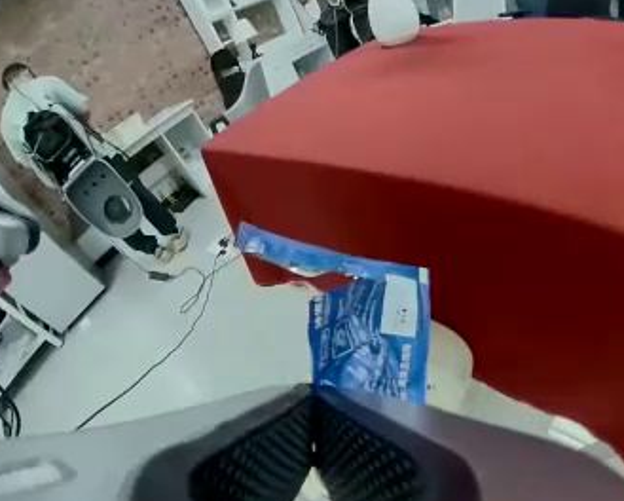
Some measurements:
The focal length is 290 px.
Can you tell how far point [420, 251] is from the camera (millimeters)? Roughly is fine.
216

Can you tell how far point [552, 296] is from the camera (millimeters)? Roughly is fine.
143

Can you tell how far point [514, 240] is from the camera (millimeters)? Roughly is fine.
143

